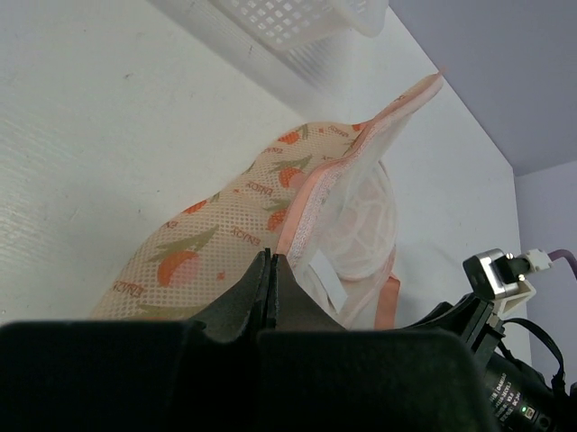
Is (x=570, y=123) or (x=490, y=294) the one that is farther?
(x=570, y=123)

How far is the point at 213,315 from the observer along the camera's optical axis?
0.270ft

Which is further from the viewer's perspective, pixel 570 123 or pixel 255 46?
pixel 570 123

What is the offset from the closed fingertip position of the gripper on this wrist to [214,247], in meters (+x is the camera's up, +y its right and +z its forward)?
(-0.002, -0.044, 0.091)

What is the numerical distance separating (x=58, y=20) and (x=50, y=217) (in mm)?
134

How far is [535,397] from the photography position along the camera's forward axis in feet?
0.83

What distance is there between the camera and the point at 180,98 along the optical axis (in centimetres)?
28.1

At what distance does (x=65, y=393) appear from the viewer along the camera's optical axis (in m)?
0.03

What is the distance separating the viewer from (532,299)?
748mm

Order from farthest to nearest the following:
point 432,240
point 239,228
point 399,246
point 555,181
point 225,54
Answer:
1. point 555,181
2. point 432,240
3. point 399,246
4. point 225,54
5. point 239,228

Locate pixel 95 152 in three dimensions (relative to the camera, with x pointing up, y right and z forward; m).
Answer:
(0.043, -0.126, 0.229)

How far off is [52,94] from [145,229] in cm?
10.2

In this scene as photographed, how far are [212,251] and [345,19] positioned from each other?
20.9 cm

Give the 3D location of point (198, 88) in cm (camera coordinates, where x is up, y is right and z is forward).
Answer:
(10.9, -7.4, 29.4)

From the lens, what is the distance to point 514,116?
2.387ft

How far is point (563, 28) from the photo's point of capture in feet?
1.83

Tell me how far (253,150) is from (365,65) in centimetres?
26.5

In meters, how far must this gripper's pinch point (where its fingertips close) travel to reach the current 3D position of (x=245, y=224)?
0.11

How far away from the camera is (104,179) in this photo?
9.05 inches

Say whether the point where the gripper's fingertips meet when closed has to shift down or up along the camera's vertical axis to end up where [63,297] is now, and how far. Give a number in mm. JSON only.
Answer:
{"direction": "down", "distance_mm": 28}

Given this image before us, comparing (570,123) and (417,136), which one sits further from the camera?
(570,123)

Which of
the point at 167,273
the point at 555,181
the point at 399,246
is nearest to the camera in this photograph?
the point at 167,273

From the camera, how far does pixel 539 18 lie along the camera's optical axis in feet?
1.81

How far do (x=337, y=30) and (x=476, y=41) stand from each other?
0.44 metres

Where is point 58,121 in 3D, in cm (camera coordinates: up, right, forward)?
(6.1, -14.4, 21.9)

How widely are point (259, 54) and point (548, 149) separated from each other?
0.76 metres

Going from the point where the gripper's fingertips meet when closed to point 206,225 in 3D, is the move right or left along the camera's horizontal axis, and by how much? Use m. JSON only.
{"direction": "left", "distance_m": 0.052}
